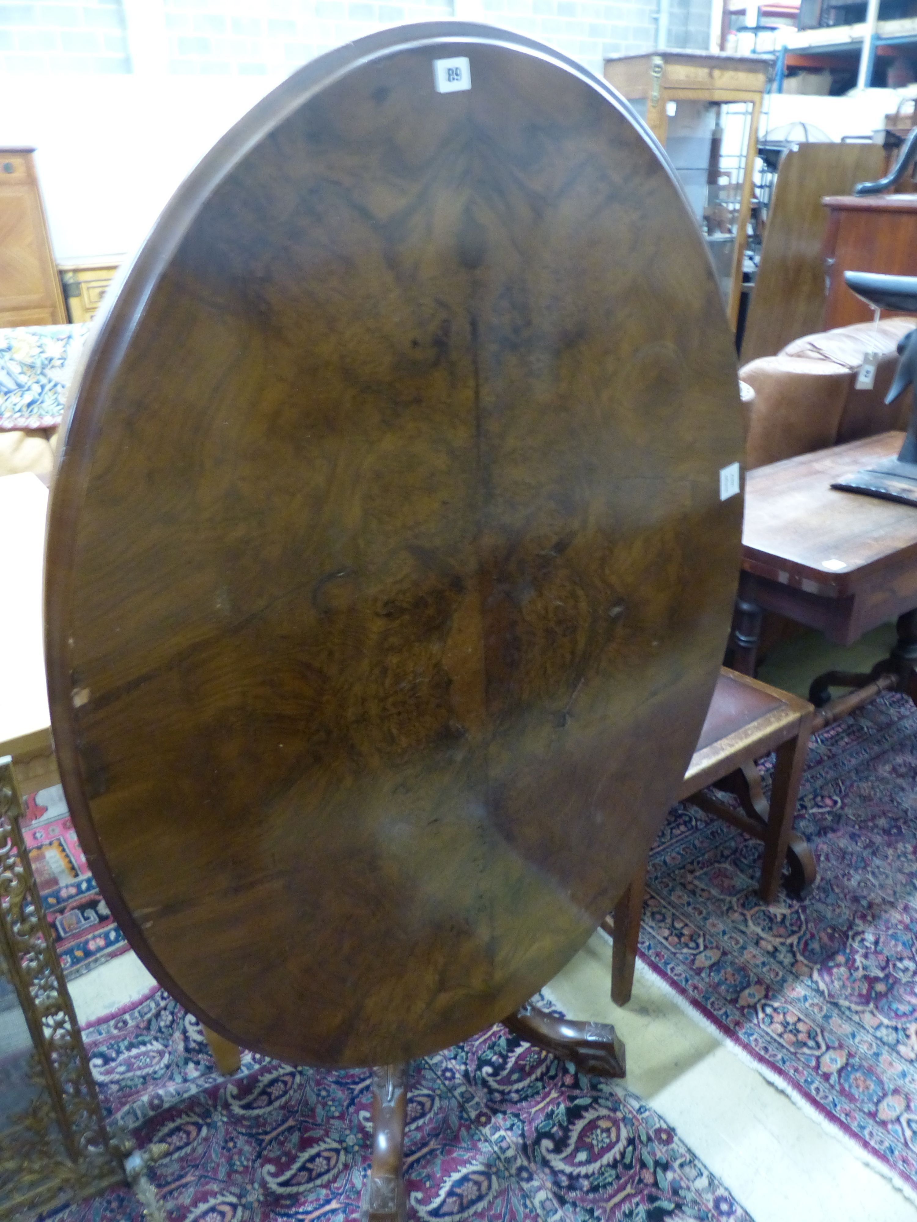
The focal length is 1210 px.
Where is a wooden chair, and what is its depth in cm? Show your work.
Position in the image: (738, 774)
Endpoints: (625, 1004), (789, 693)
Size in pixels = sqrt((789 - 625)^2 + (1004 - 693)^2) = 352 px
Physical size: about 50.2 cm
Depth = focal length * physical size / size in pixels = 1210 * 50.2 / 352 = 172.6 cm
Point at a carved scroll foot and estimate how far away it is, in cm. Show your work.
Position in the image: (571, 1040)
Endpoints: (510, 1016), (624, 1062)
Size in pixels = sqrt((624 - 510)^2 + (1062 - 1016)^2) = 123 px
Physical size: about 15.9 cm
Depth = focal length * physical size / size in pixels = 1210 * 15.9 / 123 = 156.4 cm
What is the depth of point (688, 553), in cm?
125.5
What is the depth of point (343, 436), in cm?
103.0
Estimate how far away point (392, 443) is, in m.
1.054
